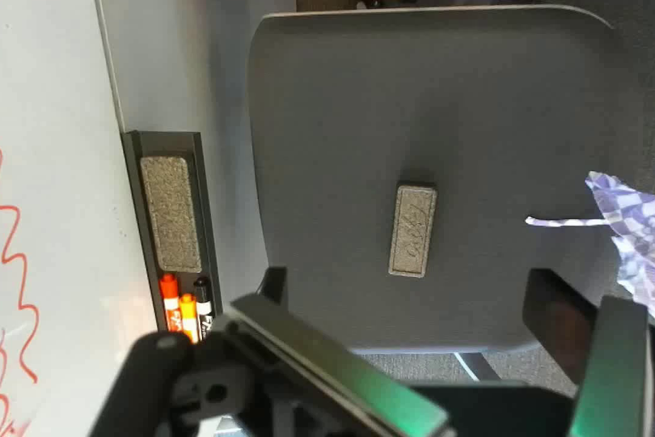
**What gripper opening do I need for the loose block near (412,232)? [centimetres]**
About 5.1 cm.

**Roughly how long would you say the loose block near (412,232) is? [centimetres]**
It measures roughly 12.8 cm.

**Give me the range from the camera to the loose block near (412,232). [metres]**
The camera is 0.591 m from the loose block near (412,232).

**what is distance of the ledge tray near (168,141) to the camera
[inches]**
About 18.1 in from the camera.

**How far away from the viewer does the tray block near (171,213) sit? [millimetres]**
The depth is 467 mm.

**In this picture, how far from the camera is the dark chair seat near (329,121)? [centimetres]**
Somewhere near 57.5 cm.

